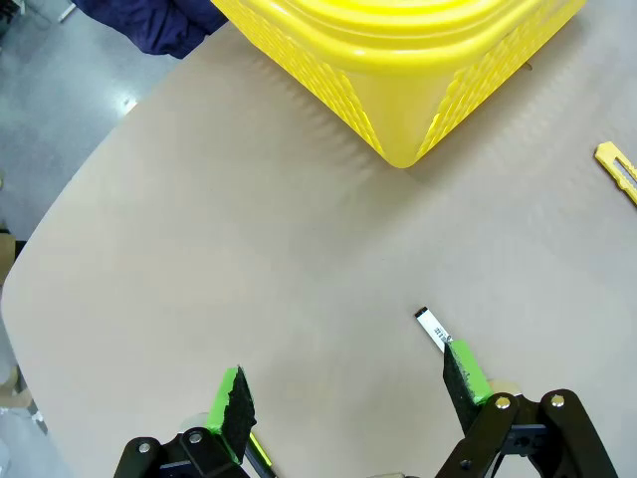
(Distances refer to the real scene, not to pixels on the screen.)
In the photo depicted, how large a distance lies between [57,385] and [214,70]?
1.178ft

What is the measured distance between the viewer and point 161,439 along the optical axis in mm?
256

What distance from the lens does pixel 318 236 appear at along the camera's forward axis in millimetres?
254

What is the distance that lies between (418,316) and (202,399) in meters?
0.175

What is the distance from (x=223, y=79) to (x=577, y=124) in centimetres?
30.5

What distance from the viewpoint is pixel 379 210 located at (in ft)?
0.814

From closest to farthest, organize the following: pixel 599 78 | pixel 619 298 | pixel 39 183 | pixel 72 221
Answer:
pixel 619 298, pixel 599 78, pixel 72 221, pixel 39 183

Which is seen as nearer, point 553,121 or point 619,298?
point 619,298

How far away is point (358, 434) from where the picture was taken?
22.8cm

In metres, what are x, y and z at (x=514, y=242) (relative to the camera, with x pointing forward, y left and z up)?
(0.226, -0.137, 0.001)

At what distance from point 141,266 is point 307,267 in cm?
14.5

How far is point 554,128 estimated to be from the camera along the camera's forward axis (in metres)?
0.229

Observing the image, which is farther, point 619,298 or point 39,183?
point 39,183

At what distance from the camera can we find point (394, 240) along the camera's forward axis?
24.3cm

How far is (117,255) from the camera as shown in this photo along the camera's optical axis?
29.0 cm

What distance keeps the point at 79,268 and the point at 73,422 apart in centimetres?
16.4

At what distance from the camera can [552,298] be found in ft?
0.703

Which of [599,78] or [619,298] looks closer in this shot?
[619,298]

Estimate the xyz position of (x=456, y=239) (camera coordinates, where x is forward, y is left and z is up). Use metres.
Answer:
(0.235, -0.095, 0.003)

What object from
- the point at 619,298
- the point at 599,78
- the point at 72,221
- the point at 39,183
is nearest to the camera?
the point at 619,298

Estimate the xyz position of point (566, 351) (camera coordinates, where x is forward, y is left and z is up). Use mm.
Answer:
(206, -178, -77)

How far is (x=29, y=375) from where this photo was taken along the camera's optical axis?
303 mm

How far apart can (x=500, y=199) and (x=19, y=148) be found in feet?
8.399
